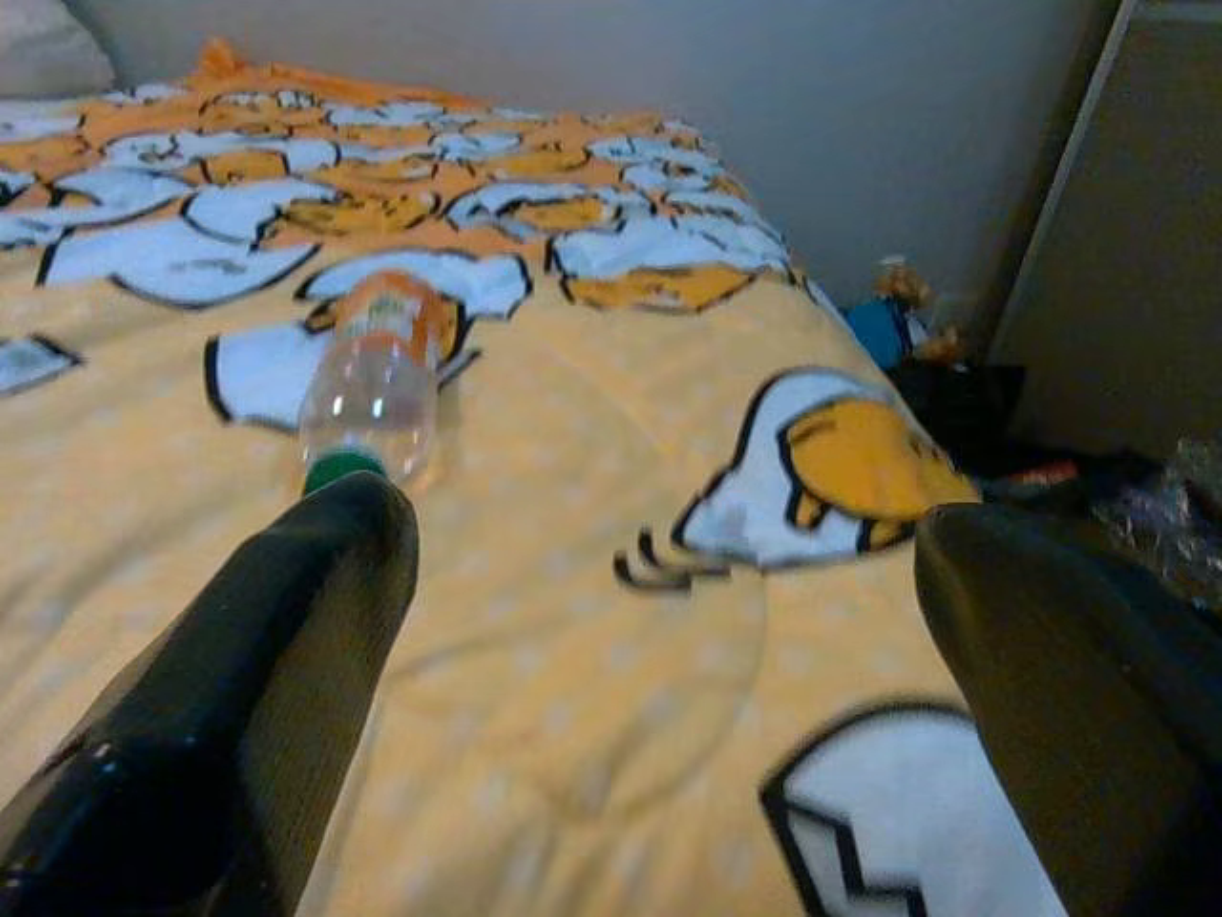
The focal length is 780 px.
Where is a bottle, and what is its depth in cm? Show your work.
Pixel: (367, 415)
Opposite edges: (314, 376), (436, 390)
Span in the image = √((436 - 314)² + (390 - 376)²) = 123 px
Physical span ≈ 5.3 cm
Depth = focal length × physical span / span in the image = 780 × 5.3 / 123 = 33.6 cm
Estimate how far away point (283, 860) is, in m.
0.067
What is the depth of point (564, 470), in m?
0.326
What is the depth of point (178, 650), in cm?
6.2
